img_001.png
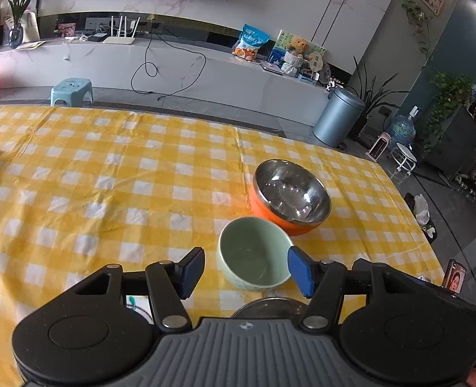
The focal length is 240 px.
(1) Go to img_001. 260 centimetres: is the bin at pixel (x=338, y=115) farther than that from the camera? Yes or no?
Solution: no
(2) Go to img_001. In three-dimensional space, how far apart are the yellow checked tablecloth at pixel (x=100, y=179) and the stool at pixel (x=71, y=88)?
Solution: I get 101.7 centimetres.
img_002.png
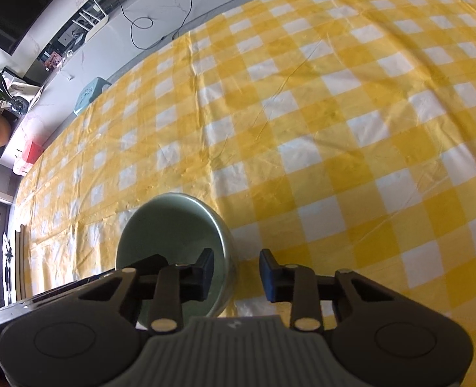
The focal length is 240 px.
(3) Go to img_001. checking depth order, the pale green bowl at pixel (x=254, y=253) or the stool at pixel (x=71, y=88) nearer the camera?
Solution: The pale green bowl is nearer.
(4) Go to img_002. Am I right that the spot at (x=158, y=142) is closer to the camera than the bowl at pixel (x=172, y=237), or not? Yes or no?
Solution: no
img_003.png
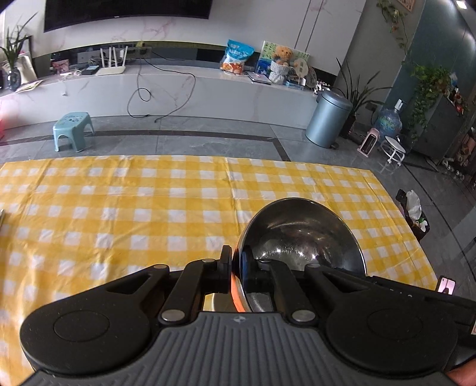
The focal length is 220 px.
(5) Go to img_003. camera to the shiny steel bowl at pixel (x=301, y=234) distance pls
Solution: 19.7 centimetres or so.
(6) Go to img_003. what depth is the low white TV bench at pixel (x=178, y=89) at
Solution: Roughly 127.0 centimetres from the viewpoint.
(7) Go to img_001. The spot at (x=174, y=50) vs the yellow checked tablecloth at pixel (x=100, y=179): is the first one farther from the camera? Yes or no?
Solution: yes
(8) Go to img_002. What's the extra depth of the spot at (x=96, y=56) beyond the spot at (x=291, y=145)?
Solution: That's about 91.1 centimetres.
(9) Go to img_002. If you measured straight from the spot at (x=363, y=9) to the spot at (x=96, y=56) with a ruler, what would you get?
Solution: Straight line: 146.8 centimetres.
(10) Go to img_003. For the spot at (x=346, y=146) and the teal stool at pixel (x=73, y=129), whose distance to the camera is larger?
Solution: the spot at (x=346, y=146)
